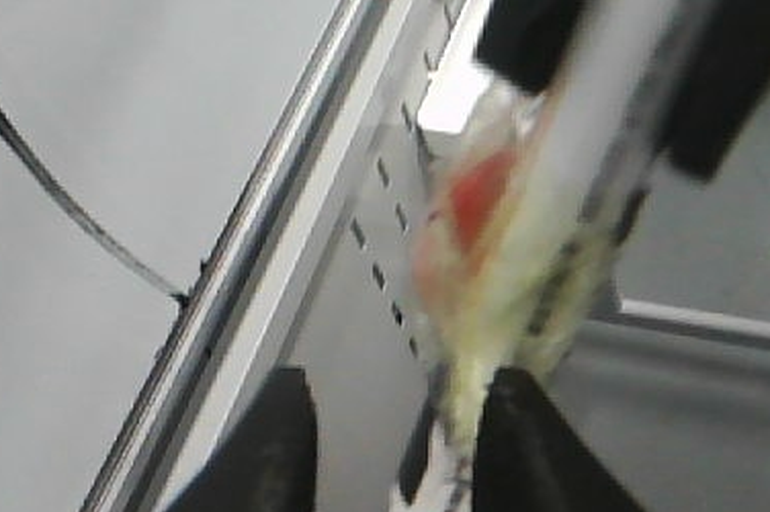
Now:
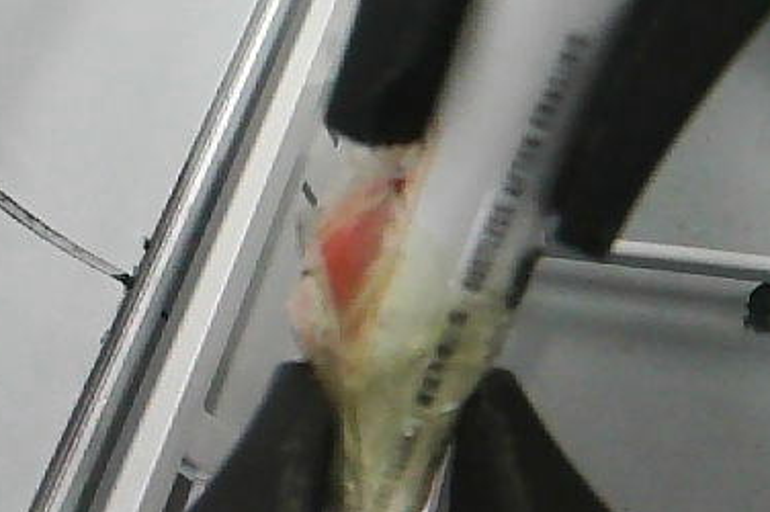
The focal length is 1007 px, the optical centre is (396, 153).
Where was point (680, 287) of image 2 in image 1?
[724, 359]
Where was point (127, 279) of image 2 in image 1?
[183, 299]
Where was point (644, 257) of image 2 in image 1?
[693, 324]
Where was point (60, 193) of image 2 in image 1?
[127, 209]
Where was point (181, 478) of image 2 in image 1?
hidden
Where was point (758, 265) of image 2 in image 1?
out of view
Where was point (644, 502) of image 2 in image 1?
out of view
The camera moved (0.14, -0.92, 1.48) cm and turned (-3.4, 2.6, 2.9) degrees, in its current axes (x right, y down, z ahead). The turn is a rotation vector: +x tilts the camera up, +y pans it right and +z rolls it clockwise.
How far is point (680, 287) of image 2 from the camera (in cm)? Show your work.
In image 1: (724, 359)
Lens distortion: small
Without the rotation = (724, 359) rotated by (3.4, -2.6, -2.9) degrees = (679, 280)
Parallax in y = 280 − 287 = -7 px, too small to triangulate
Depth ≈ 125.1 cm
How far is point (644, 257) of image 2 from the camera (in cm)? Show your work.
In image 1: (693, 324)
Lens distortion: small
Without the rotation = (693, 324) rotated by (3.4, -2.6, -2.9) degrees = (648, 248)
Parallax in y = 248 − 257 = -9 px, too small to triangulate
Depth ≈ 121.3 cm
